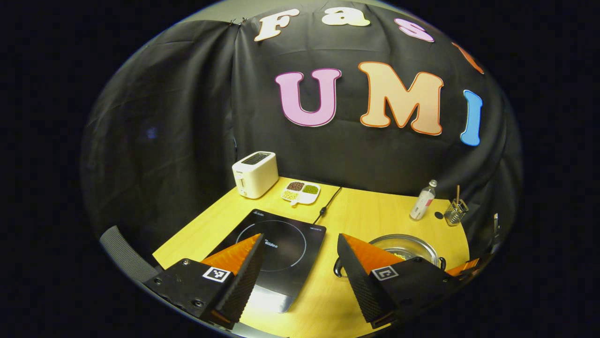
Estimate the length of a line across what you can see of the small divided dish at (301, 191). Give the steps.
Real size: about 15.2 cm
Edges: (281, 193), (318, 193)
Apparent size = 318 - 281 = 37 px
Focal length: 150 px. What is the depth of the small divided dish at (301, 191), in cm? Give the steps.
Distance from the camera = focal length * real size / apparent size = 150 * 15.2 / 37 = 61.6 cm
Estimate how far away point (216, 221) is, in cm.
45.8
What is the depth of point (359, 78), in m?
0.416
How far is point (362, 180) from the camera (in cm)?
60.0
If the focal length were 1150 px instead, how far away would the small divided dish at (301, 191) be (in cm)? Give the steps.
Distance from the camera = focal length * real size / apparent size = 1150 * 15.2 / 37 = 472.4 cm
